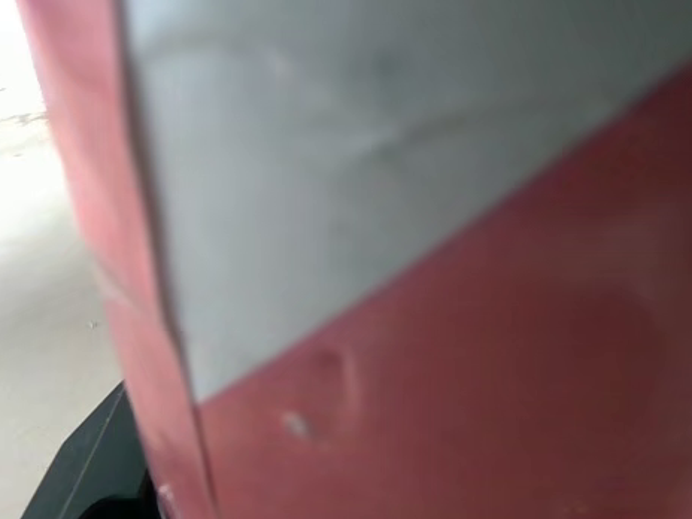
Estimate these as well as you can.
The depth at the spot at (348,169) is 0.052 m.
From the spot at (348,169) to the spot at (111,395) it is 0.046 m.
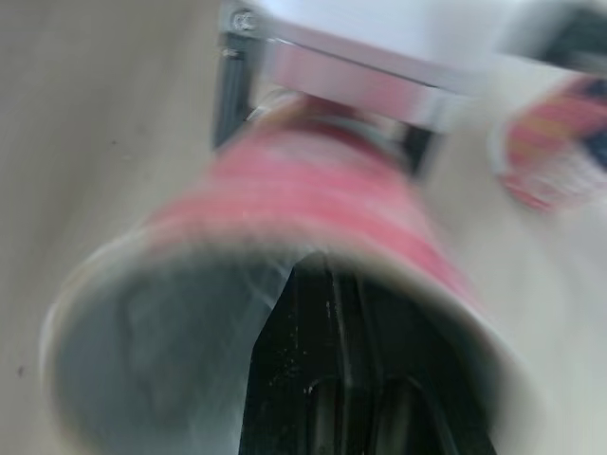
The depth at the spot at (517,149) is 0.212 m.
From the spot at (116,153) to the spot at (315,336) it is 0.154 m.
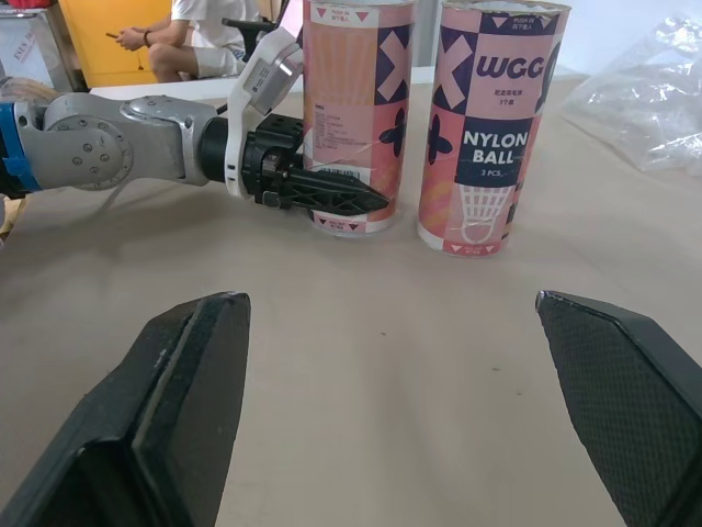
The depth at the spot at (287,394) is 0.197 m.
From the spot at (360,383) to the spot at (280,463) it is 0.052 m.
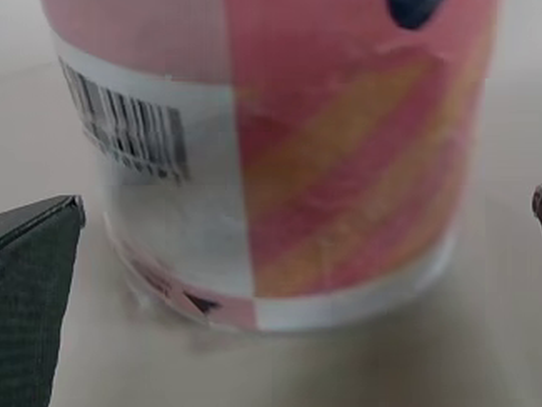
The depth at the spot at (122,287) is 0.122 m.
From the spot at (286,144) to the spot at (42,397) it is 0.044 m.
